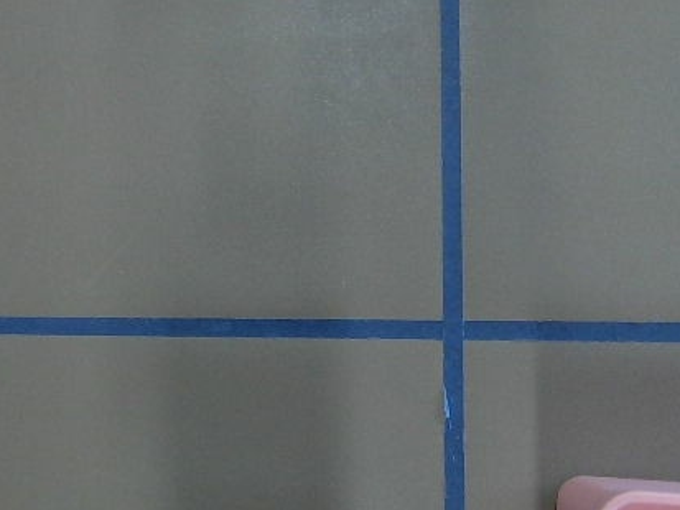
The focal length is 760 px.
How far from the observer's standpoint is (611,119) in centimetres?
40.8

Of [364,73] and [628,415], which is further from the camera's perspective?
[364,73]

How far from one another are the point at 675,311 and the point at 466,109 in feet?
0.481

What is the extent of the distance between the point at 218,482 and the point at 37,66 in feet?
0.841

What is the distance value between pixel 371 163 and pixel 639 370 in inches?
6.71

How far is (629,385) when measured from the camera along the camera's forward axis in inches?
15.36

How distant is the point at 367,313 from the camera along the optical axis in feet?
1.316

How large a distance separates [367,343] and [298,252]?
0.198ft

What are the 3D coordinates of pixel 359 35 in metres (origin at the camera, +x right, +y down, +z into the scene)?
(0.011, -0.121, 0.420)

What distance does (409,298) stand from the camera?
0.401 meters

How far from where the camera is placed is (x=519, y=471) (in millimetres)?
387

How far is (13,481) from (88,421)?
5.2 centimetres

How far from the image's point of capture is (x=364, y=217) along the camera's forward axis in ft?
1.337

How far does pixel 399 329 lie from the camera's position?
1.310ft

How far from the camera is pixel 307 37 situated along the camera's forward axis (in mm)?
422

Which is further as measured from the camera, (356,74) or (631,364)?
(356,74)

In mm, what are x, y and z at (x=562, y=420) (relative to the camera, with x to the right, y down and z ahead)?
(110, 83, 389)

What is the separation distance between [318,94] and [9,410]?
24.3 centimetres

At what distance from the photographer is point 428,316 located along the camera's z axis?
1.310 feet

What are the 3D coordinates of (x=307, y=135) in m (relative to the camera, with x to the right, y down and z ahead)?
(-0.018, -0.065, 0.415)
